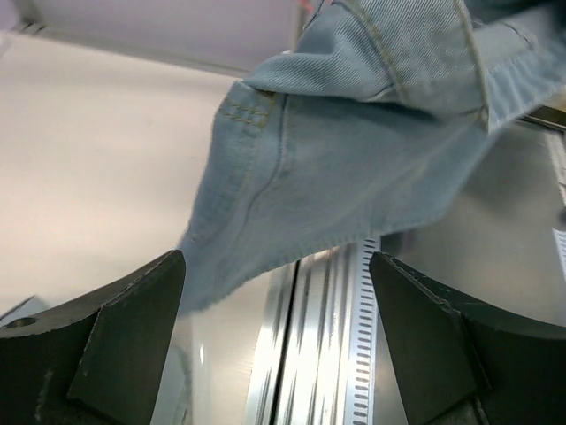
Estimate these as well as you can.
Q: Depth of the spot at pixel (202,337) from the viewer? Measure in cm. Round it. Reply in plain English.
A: Its depth is about 49 cm.
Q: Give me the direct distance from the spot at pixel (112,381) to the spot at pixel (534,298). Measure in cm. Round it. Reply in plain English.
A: Just about 69 cm.
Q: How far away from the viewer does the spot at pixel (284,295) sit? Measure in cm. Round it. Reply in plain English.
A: Somewhere near 54 cm.
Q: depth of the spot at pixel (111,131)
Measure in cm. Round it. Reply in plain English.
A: Around 66 cm.
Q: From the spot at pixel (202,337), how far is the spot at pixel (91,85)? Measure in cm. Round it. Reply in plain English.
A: Best guess: 57 cm.
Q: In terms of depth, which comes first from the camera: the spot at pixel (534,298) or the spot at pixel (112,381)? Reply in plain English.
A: Pretty sure it's the spot at pixel (112,381).
